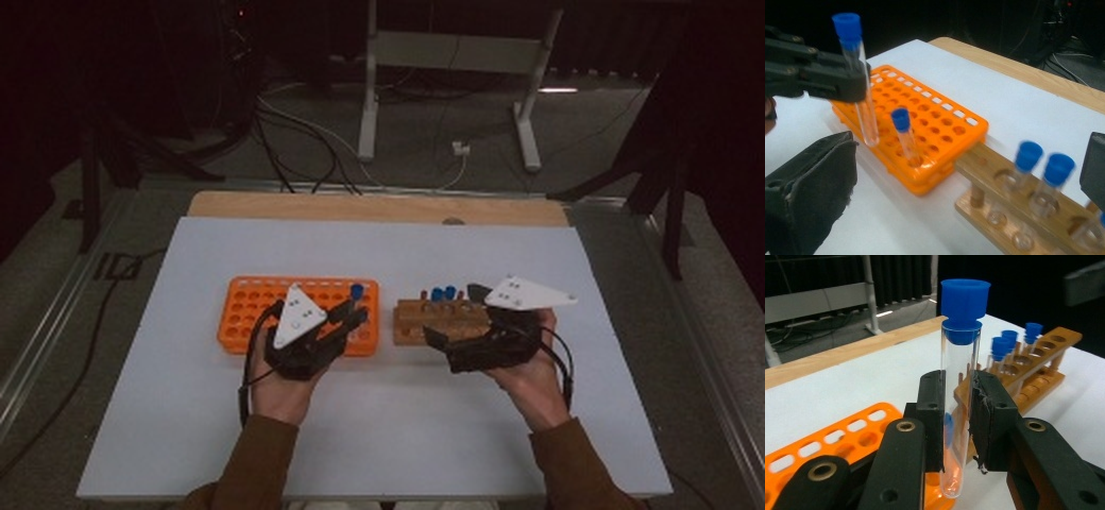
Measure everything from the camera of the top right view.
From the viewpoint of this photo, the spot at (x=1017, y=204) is 16.5 centimeters away.
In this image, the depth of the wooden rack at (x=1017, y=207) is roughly 16.3 centimeters.
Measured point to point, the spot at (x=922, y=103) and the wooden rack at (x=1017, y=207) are 20.5 centimeters apart.
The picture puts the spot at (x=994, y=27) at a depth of 148.1 centimeters.
